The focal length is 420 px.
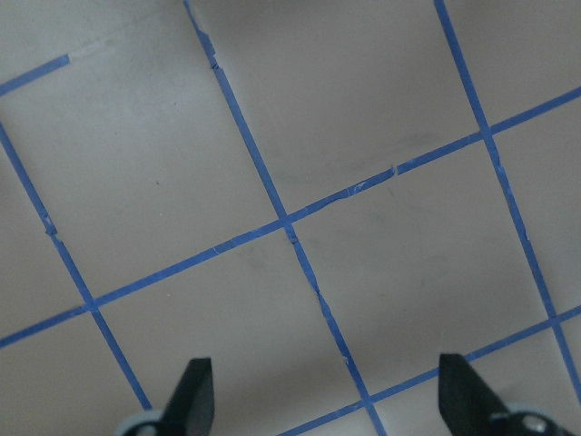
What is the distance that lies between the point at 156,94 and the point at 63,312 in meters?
0.274

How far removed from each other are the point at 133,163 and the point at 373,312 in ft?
1.048

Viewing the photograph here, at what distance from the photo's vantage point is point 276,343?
0.497 m

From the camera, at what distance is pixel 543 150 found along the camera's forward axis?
1.512 feet

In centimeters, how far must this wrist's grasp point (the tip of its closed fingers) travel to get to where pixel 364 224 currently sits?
32.6

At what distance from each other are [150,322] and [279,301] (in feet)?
0.503

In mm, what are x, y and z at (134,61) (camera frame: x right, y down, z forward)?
(-166, -168, 446)

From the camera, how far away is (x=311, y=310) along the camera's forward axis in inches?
19.32

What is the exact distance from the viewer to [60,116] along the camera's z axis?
455mm

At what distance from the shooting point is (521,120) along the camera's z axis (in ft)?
1.497

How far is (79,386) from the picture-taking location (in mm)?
505

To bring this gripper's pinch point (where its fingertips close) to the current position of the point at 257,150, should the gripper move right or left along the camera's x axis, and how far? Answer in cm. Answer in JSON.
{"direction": "left", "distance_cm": 5.0}

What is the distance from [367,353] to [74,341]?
1.134ft

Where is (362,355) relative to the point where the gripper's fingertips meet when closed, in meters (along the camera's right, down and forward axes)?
(0.072, 0.104, 0.339)

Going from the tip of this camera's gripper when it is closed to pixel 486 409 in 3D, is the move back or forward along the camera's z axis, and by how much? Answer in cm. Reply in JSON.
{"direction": "back", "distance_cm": 4.8}

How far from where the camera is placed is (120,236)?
1.562 ft

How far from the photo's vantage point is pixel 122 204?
47.0cm

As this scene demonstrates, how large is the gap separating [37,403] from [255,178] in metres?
0.383

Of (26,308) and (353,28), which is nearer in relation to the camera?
(353,28)

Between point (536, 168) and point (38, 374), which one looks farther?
point (38, 374)

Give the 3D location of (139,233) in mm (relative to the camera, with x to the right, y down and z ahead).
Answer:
(-172, 16, 476)

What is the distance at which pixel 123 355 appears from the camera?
499mm

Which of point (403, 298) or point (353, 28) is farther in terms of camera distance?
point (403, 298)

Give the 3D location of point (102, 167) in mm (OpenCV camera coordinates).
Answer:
(-209, -57, 464)

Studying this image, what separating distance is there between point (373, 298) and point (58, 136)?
1.294 ft
